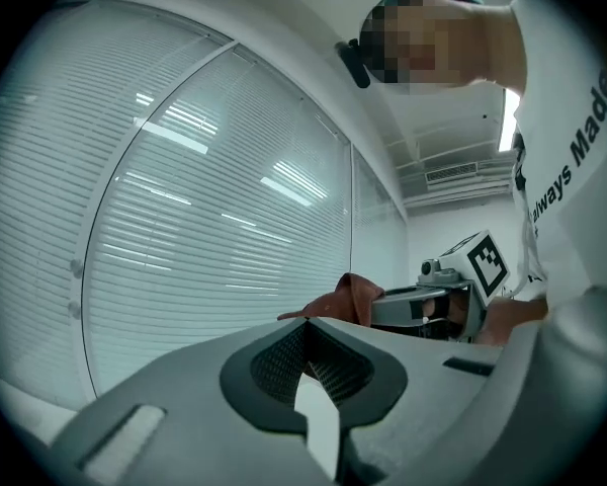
Input: Tell me if point (397,201) is nearer to the camera than 1m. (Y/N)
Output: N
Input: What's the front-to-back distance from point (180,172) to point (424,252), relative to the camera?
Output: 1.84m
Input: How far from the camera would you say point (260,247) is?
Output: 0.52m
Input: Distance from camera to point (433,215) minus distance to point (377,177): what is it?
Output: 0.80m
